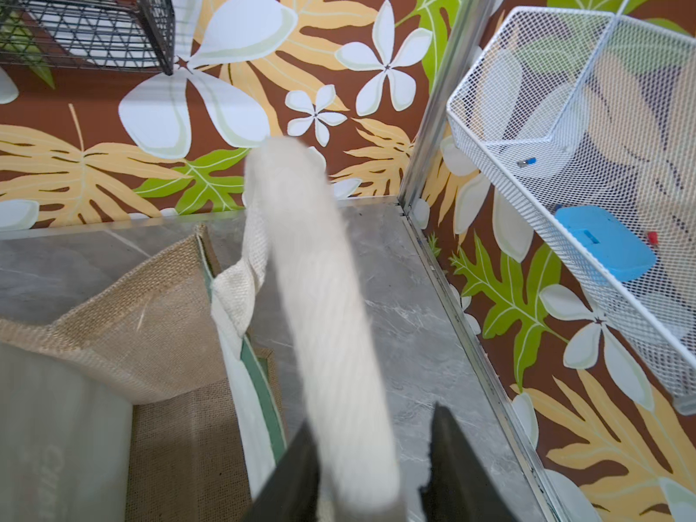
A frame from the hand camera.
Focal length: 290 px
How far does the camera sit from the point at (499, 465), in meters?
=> I'd say 0.362 m.
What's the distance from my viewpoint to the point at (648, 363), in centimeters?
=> Roughly 15.4 cm from the viewpoint.
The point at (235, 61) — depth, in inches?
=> It's roughly 15.3 in from the lens.
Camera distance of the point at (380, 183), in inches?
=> It's roughly 24.5 in from the lens.
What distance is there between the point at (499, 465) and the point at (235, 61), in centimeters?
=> It comes to 59.2 cm.
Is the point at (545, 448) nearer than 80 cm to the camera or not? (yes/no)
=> yes
